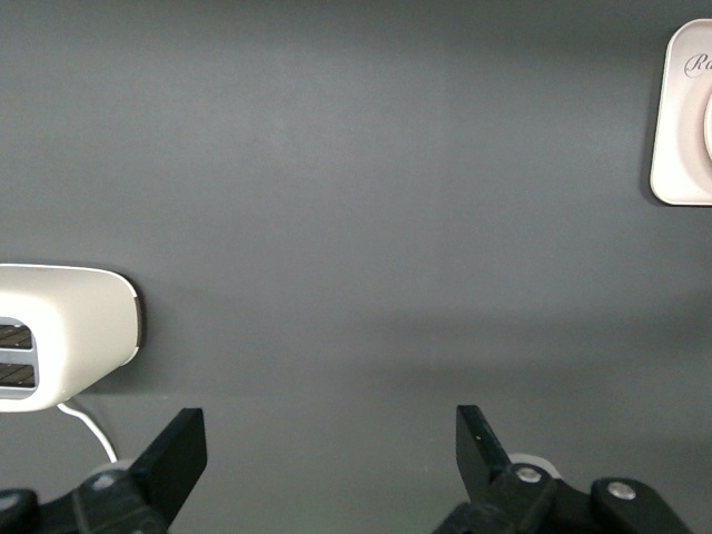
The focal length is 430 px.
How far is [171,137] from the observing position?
55.6cm

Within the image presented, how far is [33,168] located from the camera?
564 mm

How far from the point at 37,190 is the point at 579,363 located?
0.77 meters

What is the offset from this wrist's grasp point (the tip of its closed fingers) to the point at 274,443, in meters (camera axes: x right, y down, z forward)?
(-0.113, 0.187, 0.459)

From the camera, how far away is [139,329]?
58.3 cm

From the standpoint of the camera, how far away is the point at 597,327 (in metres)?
0.59

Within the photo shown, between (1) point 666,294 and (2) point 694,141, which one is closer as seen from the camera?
(2) point 694,141

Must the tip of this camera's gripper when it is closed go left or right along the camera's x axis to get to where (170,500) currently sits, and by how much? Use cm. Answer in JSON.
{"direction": "left", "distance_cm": 4.5}

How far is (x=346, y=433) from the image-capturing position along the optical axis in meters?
0.62

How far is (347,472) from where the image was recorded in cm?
62.9

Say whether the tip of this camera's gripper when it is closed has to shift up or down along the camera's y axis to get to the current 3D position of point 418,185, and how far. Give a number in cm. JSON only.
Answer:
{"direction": "up", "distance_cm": 17.5}

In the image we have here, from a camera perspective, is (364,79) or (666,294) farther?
(666,294)

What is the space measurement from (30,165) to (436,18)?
557 mm

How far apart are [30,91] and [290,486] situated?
2.104ft

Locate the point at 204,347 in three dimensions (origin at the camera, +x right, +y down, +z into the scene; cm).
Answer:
(-21.7, 10.6, 60.1)

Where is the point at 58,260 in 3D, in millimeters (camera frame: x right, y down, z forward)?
(-411, -15, 584)

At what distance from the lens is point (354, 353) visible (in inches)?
23.60

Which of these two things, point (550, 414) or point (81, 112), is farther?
point (550, 414)

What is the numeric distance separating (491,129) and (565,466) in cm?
48.9

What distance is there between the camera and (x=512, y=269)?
1.895 ft

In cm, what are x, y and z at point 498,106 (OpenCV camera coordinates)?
(17.7, -21.0, 54.4)

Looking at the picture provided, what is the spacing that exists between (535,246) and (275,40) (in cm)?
42.6

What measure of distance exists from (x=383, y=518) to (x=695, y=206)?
0.61 metres

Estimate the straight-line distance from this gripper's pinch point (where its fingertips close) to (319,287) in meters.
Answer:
0.42

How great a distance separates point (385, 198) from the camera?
56.5 centimetres
